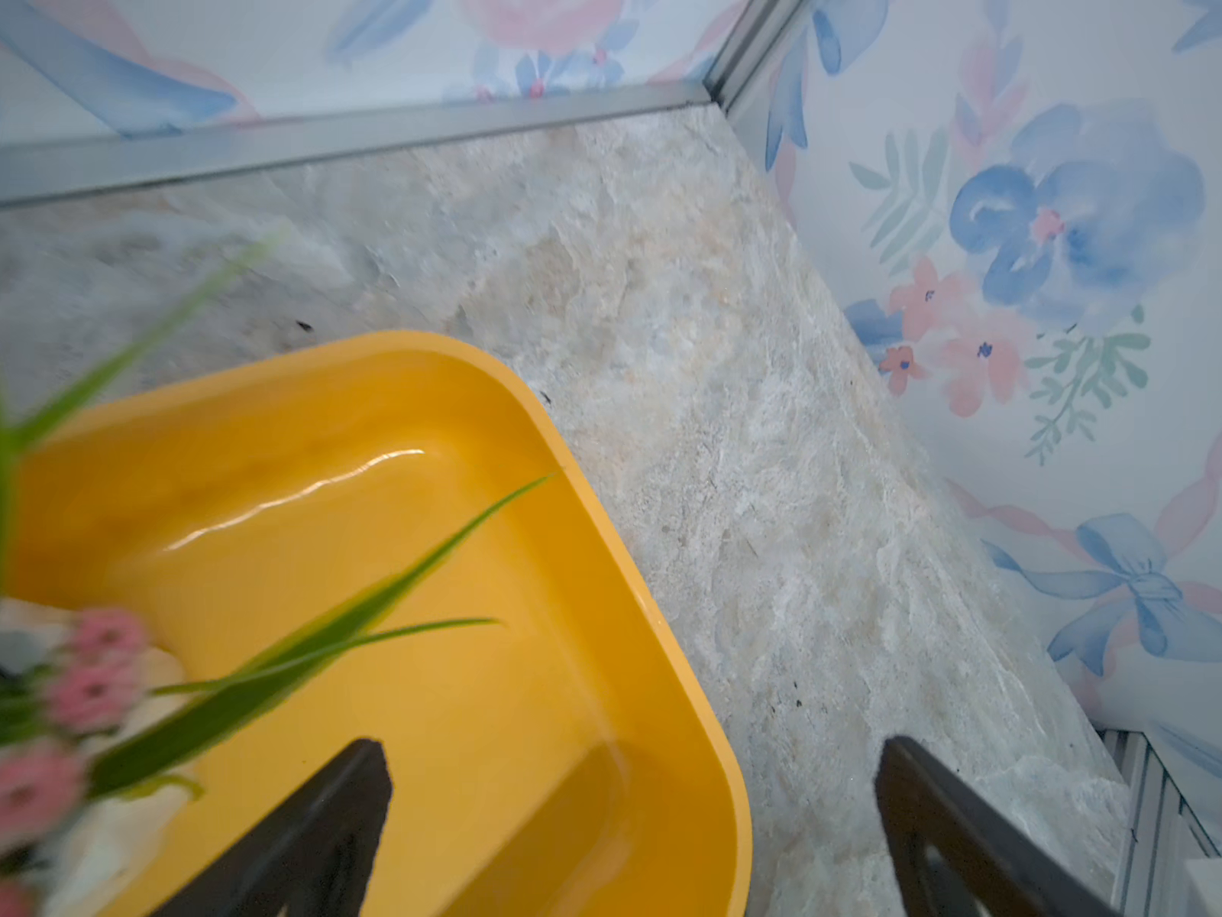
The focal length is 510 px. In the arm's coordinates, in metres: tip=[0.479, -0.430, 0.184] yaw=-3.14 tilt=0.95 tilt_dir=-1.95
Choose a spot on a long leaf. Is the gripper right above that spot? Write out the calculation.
Long leaf: at (159, 332)
Where the gripper would land: (467, 718)
Error right in the image ~ -0.143 m
Error up in the image ~ 0.141 m
Image right, in the arm's axes = (cos(yaw), sin(yaw)) = (cos(-3.14), sin(-3.14)) = (-1.000, -0.002)
Image up, in the arm's axes = (-sin(yaw), cos(yaw)) = (0.002, -1.000)
Move = error right * image right + error up * image up = -0.143 * (-1.000, -0.002) + 0.141 * (0.002, -1.000) = (0.143, -0.141) m
Goal = tip + move = (0.479, -0.430) + (0.143, -0.141) = (0.622, -0.571) m
Length of the move = sqrt(0.143**2 + (-0.141)**2) = 0.201 m
Lined up (within 0.02 m)? 0.201 >= 0.02, so no
